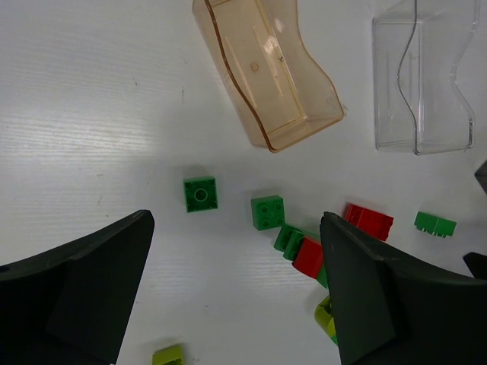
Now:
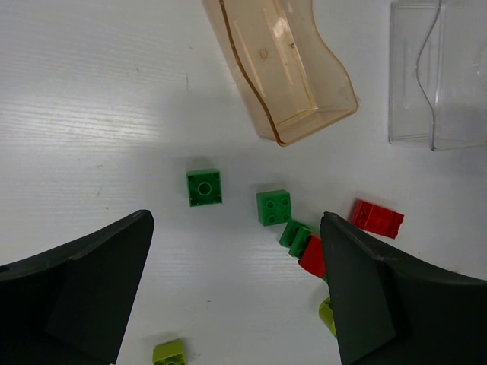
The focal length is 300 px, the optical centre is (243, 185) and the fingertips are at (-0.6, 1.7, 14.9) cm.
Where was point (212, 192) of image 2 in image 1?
[208, 198]
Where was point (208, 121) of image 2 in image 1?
[203, 130]
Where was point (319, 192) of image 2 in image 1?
[311, 196]
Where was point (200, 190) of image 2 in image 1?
[196, 196]
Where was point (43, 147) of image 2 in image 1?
[46, 158]
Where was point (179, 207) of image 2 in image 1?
[177, 213]
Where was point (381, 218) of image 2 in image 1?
[372, 221]
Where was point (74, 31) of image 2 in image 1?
[75, 49]
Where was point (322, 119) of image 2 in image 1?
[310, 127]
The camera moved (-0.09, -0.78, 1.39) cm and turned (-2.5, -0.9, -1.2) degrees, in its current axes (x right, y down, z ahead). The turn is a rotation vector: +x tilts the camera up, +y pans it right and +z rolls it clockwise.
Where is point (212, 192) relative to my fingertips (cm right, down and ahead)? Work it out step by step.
Match in image 1: (208, 198)
Lens distortion: small
Without the rotation = (208, 198) rotated by (2.5, 0.9, 1.2) degrees = (213, 184)
Shift in y = 184 − 192 = -8 px, too small to triangulate
Estimated depth ≈ 28.7 cm
Right of the camera = (x − centre x) × depth ÷ focal length = (212 − 243) × 28.7 ÷ 300 = -3.0 cm
Down from the camera = (y − centre y) × depth ÷ focal length = (192 − 185) × 28.7 ÷ 300 = 0.7 cm
Offset = (right, down, depth) − fingertips = (-3.0, 0.7, 28.7) − (-0.6, 1.7, 14.9) = (-2.4, -1.0, 13.8) cm
Between the fingers? no
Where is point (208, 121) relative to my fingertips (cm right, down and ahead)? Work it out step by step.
Match in image 1: (203, 130)
Lens distortion: small
Without the rotation = (203, 130) rotated by (2.5, 0.9, 1.2) degrees = (209, 116)
Shift in y = 116 − 121 = -5 px, too small to triangulate
Estimated depth ≈ 29.4 cm
Right of the camera = (x − centre x) × depth ÷ focal length = (208 − 243) × 29.4 ÷ 300 = -3.4 cm
Down from the camera = (y − centre y) × depth ÷ focal length = (121 − 185) × 29.4 ÷ 300 = -6.3 cm
Offset = (right, down, depth) − fingertips = (-3.4, -6.3, 29.4) − (-0.6, 1.7, 14.9) = (-2.8, -8.0, 14.5) cm
Between the fingers? no
